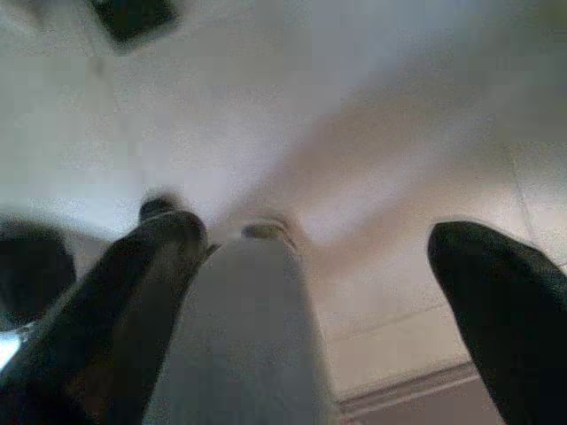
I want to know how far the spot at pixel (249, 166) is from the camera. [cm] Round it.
58 cm
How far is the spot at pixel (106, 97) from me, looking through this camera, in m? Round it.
0.58 m
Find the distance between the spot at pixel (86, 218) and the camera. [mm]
608 mm
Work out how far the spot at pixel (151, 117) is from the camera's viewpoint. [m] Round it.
0.58 m
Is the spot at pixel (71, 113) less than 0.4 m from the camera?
no
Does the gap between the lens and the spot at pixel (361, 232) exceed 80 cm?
no
